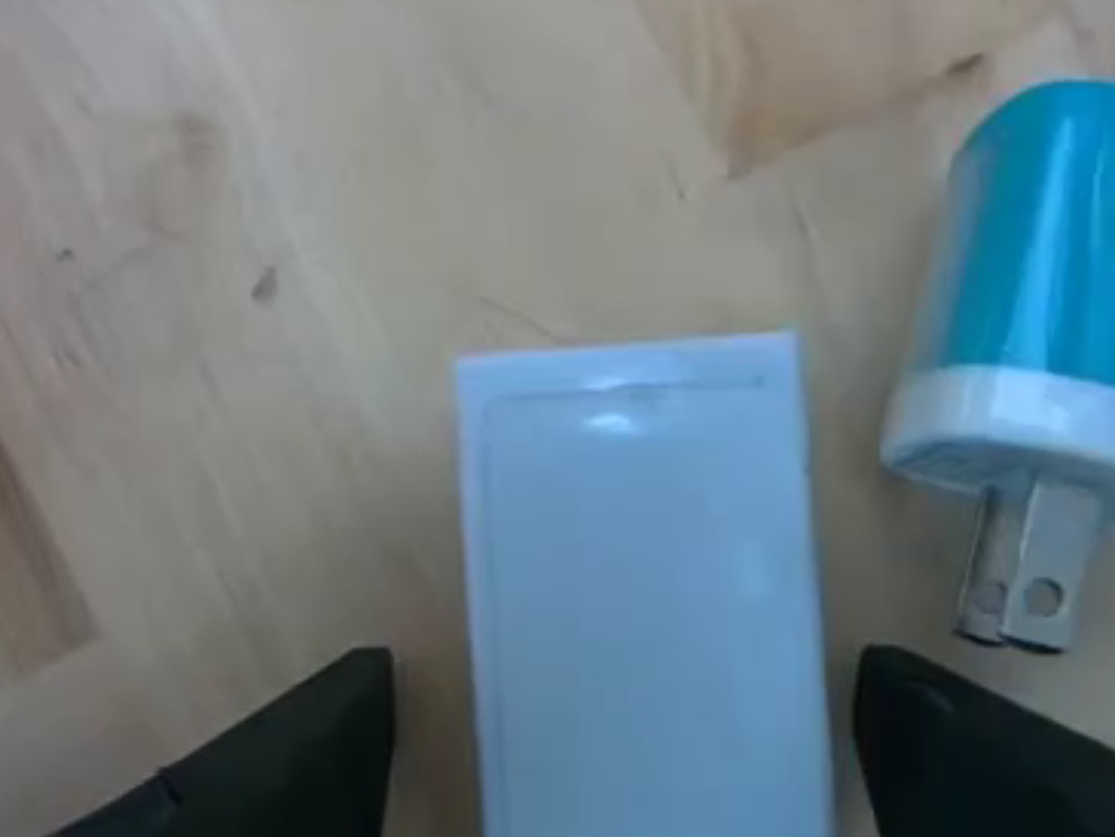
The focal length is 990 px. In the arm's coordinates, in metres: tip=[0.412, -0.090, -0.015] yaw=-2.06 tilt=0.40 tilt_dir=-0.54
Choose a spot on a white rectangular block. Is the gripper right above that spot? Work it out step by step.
White rectangular block: at (646, 643)
Where the gripper would land: (631, 685)
Gap right in the image ≈ -0.001 m
Gap up in the image ≈ 0.005 m
Image right, in the arm's axes = (cos(yaw), sin(yaw)) = (cos(-2.06), sin(-2.06)) = (-0.470, -0.883)
Image up, in the arm's axes = (-sin(yaw), cos(yaw)) = (0.883, -0.470)
Move = gap right × image right + gap up × image up = -0.001 × (-0.470, -0.883) + 0.005 × (0.883, -0.470) = (0.005, -0.001) m
New position = tip + move = (0.412, -0.090) + (0.005, -0.001) = (0.417, -0.091) m
Length of the move = √(0.005² + (-0.001)²) = 0.005 m
Lined up (within 0.02 m)? 0.005 < 0.02, so yes
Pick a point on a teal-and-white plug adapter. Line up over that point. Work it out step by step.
Teal-and-white plug adapter: at (1098, 276)
Where the gripper would land: (631, 685)
Gap right in the image ≈ 0.037 m
Gap up in the image ≈ 0.038 m
Image right, in the arm's axes = (cos(yaw), sin(yaw)) = (cos(-2.06), sin(-2.06)) = (-0.470, -0.883)
Image up, in the arm's axes = (-sin(yaw), cos(yaw)) = (0.883, -0.470)
Move = gap right × image right + gap up × image up = 0.037 × (-0.470, -0.883) + 0.038 × (0.883, -0.470) = (0.016, -0.051) m
New position = tip + move = (0.412, -0.090) + (0.016, -0.051) = (0.428, -0.141) m
Length of the move = √(0.016² + (-0.051)²) = 0.053 m
Lined up to begin with (within 0.02 m)? 0.053 ≥ 0.02, so no
